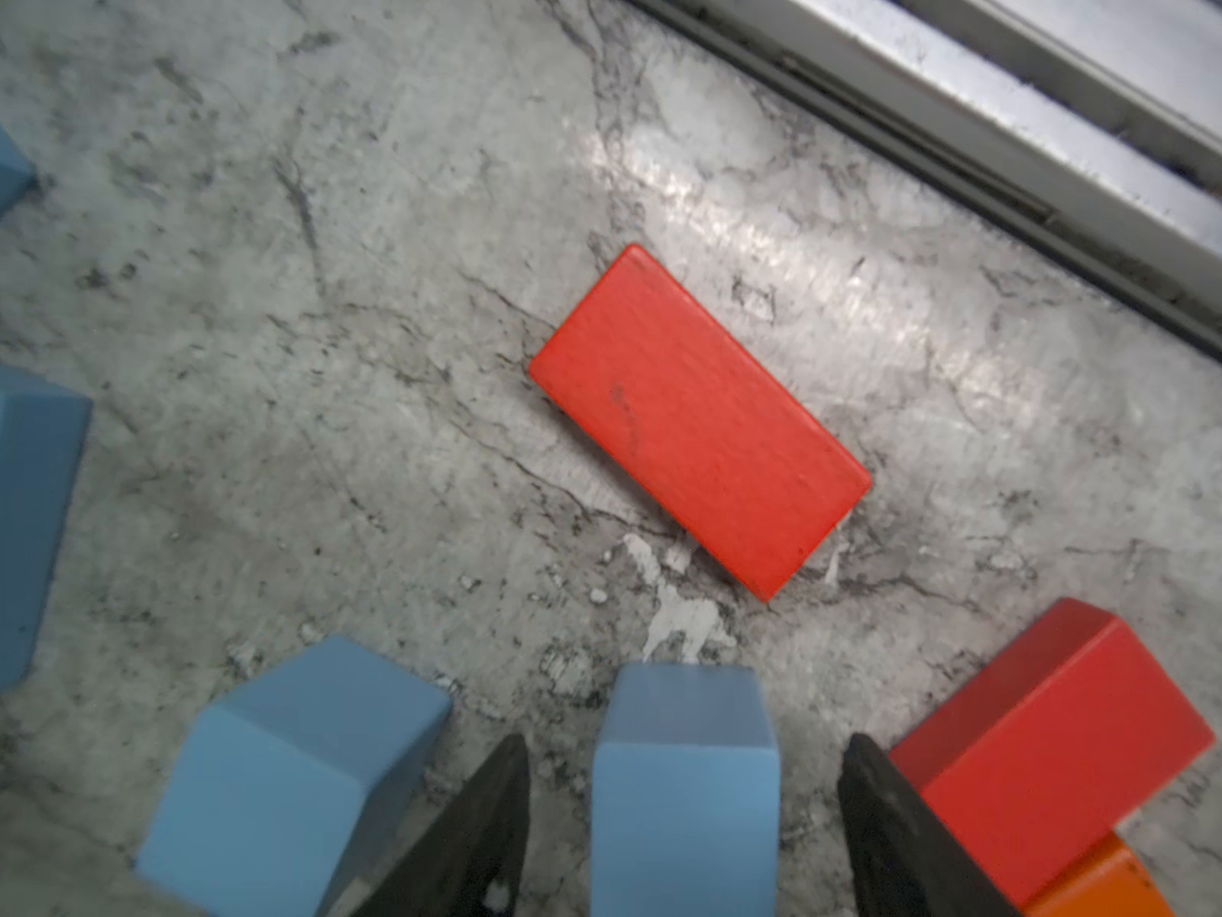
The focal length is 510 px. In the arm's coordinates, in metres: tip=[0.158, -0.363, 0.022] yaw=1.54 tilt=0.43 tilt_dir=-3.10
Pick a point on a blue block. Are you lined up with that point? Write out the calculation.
Blue block: pixel (686, 795)
Where the gripper would land: (677, 757)
Gap right in the picture: about 0.002 m
Gap up in the picture: about 0.005 m (as if seen from straight overhead; perspective puts the point's pixel below the landing spot)
Picture right, in the arm's axes = (cos(yaw), sin(yaw)) = (cos(1.54), sin(1.54)) = (0.031, 1.000)
Picture up, in the arm's axes = (-sin(yaw), cos(yaw)) = (-1.000, 0.031)
Move = gap right * picture right + gap up * picture up = 0.002 * (0.031, 1.000) + 0.005 * (-1.000, 0.031) = (-0.005, 0.002) m
Goal = tip + move = (0.158, -0.363) + (-0.005, 0.002) = (0.153, -0.361) m
Distance to move = sqrt((-0.005)^2 + 0.002^2) = 0.005 m
Lined up (within 0.02 m)? 0.005 < 0.02, so yes
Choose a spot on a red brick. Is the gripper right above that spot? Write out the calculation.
Red brick: pixel (1054, 739)
Where the gripper would land: (677, 757)
Gap right in the picture: about 0.067 m
Gap up in the picture: about 0.006 m
Picture right, in the arm's axes = (cos(yaw), sin(yaw)) = (cos(1.54), sin(1.54)) = (0.031, 1.000)
Picture up, in the arm's axes = (-sin(yaw), cos(yaw)) = (-1.000, 0.031)
Move = gap right * picture right + gap up * picture up = 0.067 * (0.031, 1.000) + 0.006 * (-1.000, 0.031) = (-0.004, 0.067) m
Goal = tip + move = (0.158, -0.363) + (-0.004, 0.067) = (0.154, -0.296) m
Distance to move = sqrt((-0.004)^2 + 0.067^2) = 0.067 m
Lined up (within 0.02 m)? 0.067 >= 0.02, so no
